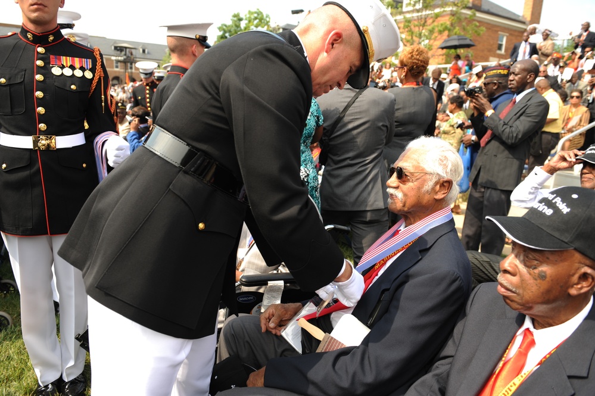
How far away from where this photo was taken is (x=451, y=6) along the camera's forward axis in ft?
85.4

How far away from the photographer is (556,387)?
152 centimetres

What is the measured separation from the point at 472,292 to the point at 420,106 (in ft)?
10.8

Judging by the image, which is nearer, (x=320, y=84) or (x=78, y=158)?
(x=320, y=84)

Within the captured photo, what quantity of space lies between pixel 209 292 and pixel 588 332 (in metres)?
1.29

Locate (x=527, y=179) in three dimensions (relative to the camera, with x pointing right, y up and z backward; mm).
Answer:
(1761, 141, -3672)

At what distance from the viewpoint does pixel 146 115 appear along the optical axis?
7.83m

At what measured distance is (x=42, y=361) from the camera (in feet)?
9.38

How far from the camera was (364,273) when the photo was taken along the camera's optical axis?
2576mm

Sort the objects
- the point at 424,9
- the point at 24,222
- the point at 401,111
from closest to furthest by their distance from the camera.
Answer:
the point at 24,222 → the point at 401,111 → the point at 424,9

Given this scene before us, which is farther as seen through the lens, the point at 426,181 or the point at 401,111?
the point at 401,111

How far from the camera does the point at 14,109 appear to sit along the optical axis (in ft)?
8.63

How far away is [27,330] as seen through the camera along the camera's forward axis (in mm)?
2832

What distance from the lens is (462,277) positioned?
2.08 m

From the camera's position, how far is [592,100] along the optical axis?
10039mm

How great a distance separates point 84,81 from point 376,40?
181cm

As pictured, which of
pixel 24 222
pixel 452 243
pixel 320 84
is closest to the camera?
pixel 320 84

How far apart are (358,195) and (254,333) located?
190cm

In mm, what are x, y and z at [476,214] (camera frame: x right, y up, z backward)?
(1951, -182, -5234)

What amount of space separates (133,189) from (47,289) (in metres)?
1.64

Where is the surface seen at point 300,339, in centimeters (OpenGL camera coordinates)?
(2, -71, -242)

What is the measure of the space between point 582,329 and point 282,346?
146 cm
